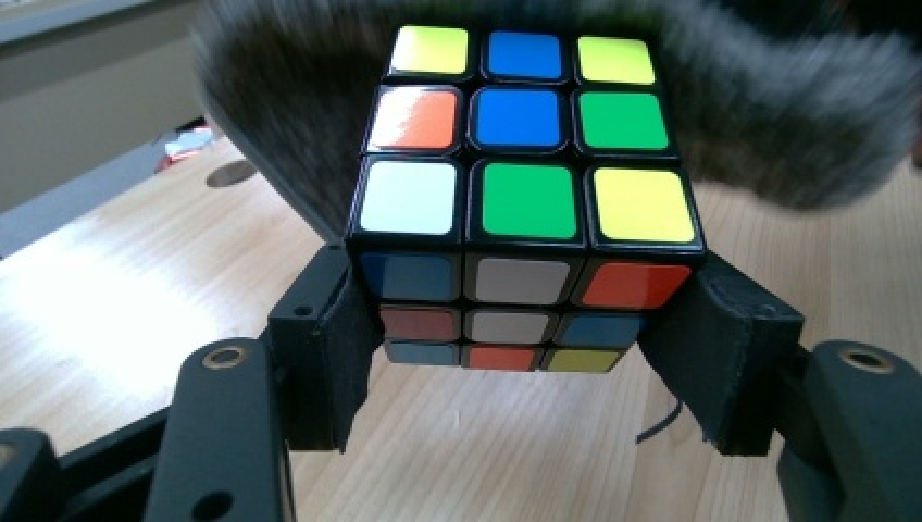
Operator: 0.1 meters wide hole, the multicoloured puzzle cube pass or not
Options: No | Yes
Robot: Yes
Operator: depth from camera for the multicoloured puzzle cube
Options: 0.079 meters | 0.128 meters
Robot: 0.079 meters
